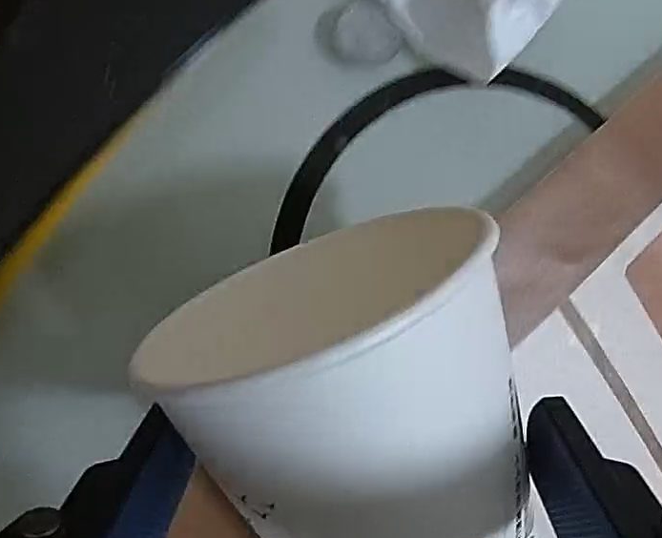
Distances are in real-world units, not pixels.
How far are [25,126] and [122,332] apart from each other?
5.8 centimetres

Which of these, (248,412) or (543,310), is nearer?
(248,412)

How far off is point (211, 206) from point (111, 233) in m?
0.027

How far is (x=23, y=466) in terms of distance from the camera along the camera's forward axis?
0.467 feet

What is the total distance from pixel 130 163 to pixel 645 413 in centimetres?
17.6

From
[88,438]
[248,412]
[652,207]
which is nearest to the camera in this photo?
[248,412]

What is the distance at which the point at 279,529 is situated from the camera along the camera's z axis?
0.096 meters

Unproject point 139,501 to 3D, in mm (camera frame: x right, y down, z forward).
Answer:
(-31, 38, 86)

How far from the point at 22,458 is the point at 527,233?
6.20 inches

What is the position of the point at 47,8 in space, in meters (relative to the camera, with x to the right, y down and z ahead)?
(-0.071, -0.064, 0.123)

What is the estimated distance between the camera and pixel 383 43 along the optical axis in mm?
154

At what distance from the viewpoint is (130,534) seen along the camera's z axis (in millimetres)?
81

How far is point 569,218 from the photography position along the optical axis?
16.3cm

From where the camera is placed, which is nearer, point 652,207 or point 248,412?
point 248,412

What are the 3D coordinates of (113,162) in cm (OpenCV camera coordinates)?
(-5.7, -2.7, 14.3)

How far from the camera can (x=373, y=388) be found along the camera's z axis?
0.260 ft

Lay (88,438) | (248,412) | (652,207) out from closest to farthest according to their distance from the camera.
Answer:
(248,412)
(88,438)
(652,207)

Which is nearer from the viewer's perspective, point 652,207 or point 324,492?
point 324,492

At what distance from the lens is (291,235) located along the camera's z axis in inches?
6.00

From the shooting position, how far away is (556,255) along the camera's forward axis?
16.3cm

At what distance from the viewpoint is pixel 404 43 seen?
0.155m

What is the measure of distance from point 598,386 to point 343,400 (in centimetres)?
12.2

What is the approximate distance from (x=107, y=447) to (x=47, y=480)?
22 mm
